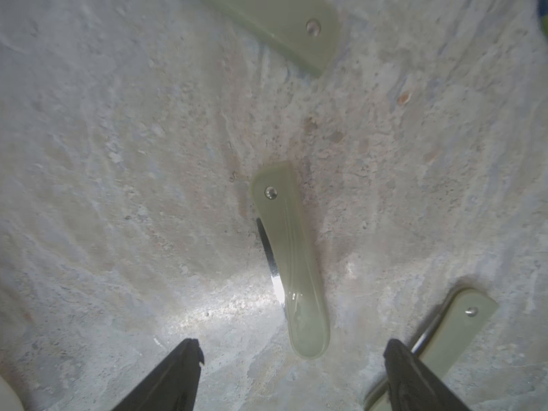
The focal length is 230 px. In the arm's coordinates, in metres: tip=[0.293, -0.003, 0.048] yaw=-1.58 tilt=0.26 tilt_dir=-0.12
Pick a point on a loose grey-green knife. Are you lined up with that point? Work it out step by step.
Loose grey-green knife: at (291, 263)
Spot straight below the gripper: (290, 307)
Error right in the picture: about 0.000 m
Error up in the picture: about 0.023 m
Picture right, in the arm's axes = (cos(yaw), sin(yaw)) = (cos(-1.58), sin(-1.58)) = (-0.009, -1.000)
Picture up, in the arm's axes = (-sin(yaw), cos(yaw)) = (1.000, -0.009)
Move = error right * picture right + error up * picture up = 0.000 * (-0.009, -1.000) + 0.023 * (1.000, -0.009) = (0.023, 0.000) m
Target = tip + move = (0.293, -0.003) + (0.023, 0.000) = (0.316, -0.003) m
Length of the move = sqrt(0.023^2 + 0.000^2) = 0.023 m
Lined up (within 0.02 m)? 0.023 >= 0.02, so no
